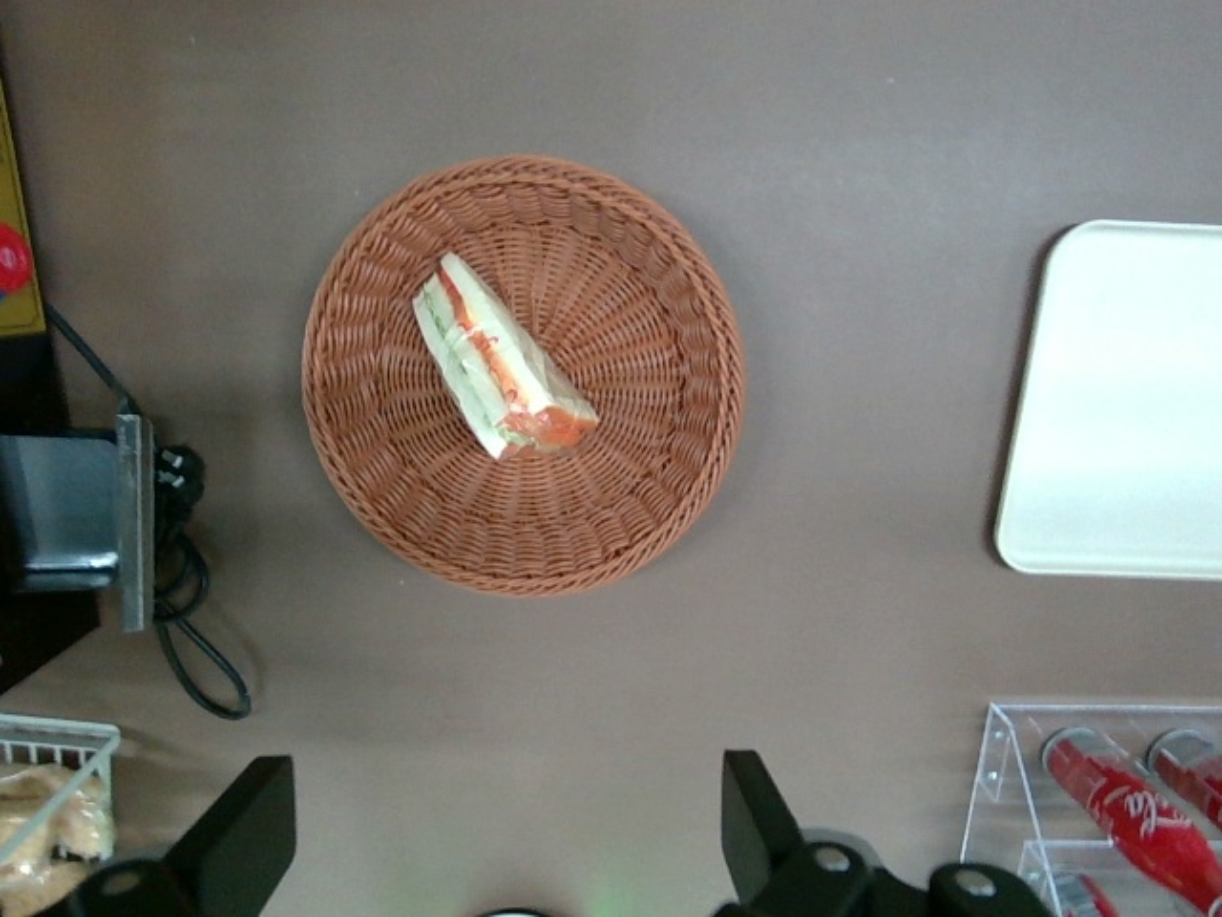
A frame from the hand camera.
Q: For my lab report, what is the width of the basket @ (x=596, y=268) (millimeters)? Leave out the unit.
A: 288
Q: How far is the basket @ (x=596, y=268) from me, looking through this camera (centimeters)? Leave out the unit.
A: 50.6
